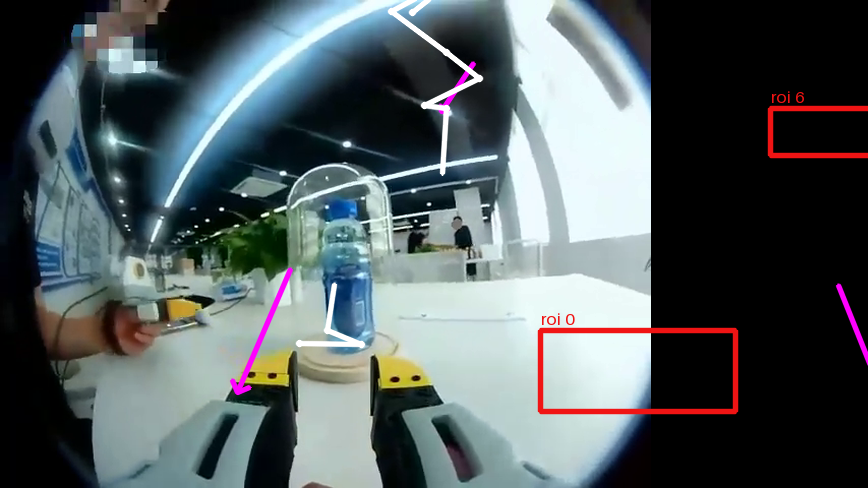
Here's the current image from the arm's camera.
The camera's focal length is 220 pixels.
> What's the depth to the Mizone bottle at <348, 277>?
~27.0 centimetres
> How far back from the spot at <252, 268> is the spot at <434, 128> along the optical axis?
~200.8 centimetres
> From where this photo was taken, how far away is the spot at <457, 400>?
~14.2 centimetres
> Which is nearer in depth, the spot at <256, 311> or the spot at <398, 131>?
the spot at <256, 311>
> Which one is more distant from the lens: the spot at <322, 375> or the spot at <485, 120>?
the spot at <485, 120>
